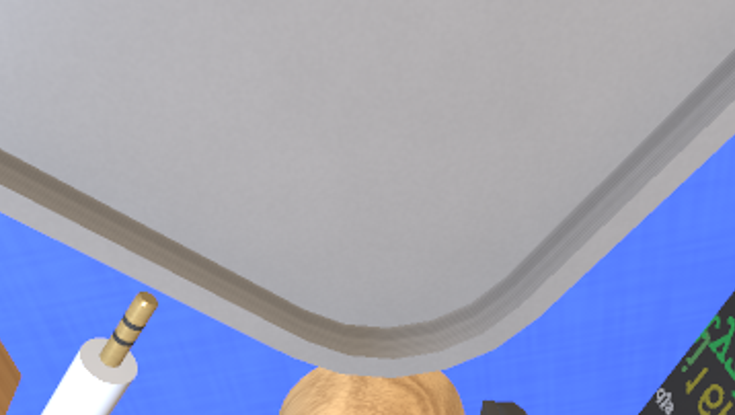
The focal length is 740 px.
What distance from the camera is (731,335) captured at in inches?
4.63

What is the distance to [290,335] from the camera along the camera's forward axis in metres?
0.103

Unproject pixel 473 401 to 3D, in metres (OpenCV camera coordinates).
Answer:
(0.018, 0.034, 0.128)

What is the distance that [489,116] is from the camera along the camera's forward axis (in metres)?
0.098

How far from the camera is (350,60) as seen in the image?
0.092 metres

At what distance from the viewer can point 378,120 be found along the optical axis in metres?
0.097

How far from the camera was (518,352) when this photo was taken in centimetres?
12.3

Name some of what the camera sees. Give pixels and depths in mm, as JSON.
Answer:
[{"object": "plug", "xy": [74, 413], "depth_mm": 108}]

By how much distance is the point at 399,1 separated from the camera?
0.090m

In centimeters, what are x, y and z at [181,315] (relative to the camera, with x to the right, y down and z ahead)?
(-2.9, 1.7, 11.2)

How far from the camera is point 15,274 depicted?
10.6 centimetres
